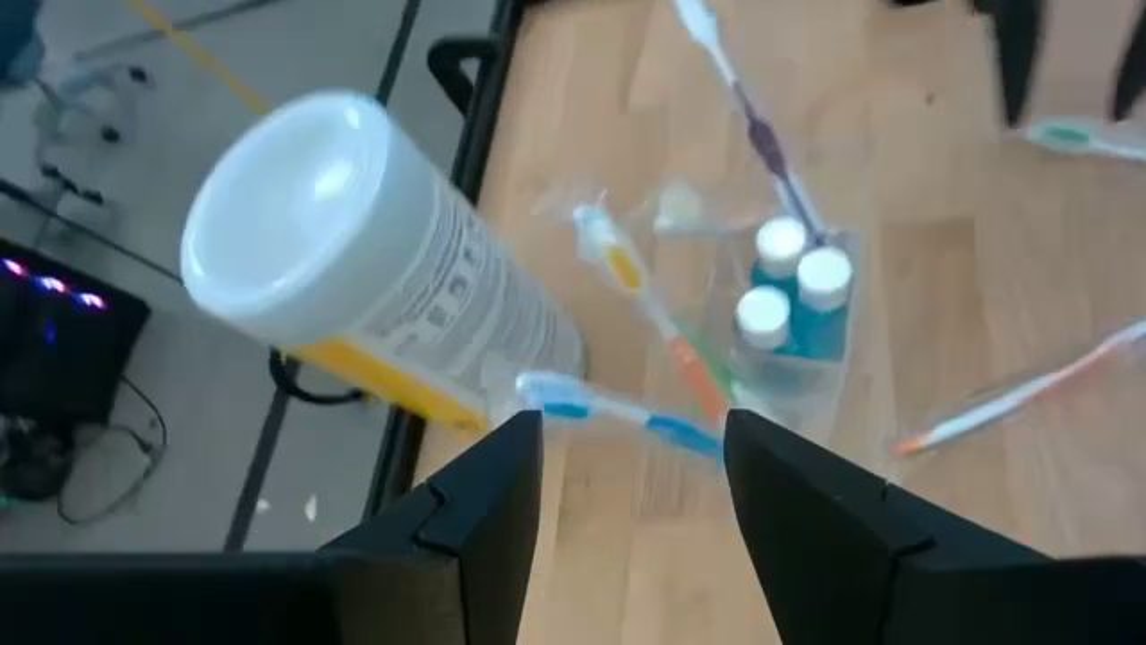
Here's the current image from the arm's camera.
(1) Which direction, left or right as seen by the camera, moves the white cap at (826,266) horizontally farther from the white cylinder at (348,260)?
Solution: right
(2) With x increasing toward the image's left edge, which of the white cap at (826,266) or the white cylinder at (348,260) has the larger x?
Solution: the white cylinder
(3) The left gripper takes the white cylinder at (348,260) and the right gripper takes the white cap at (826,266), both held across their width. Which gripper is closed further, left arm or right arm?
Solution: right arm
(4) Held at the same distance in front of a wrist camera, which would block more of the view, the white cap at (826,266) or the white cylinder at (348,260)?
Solution: the white cylinder
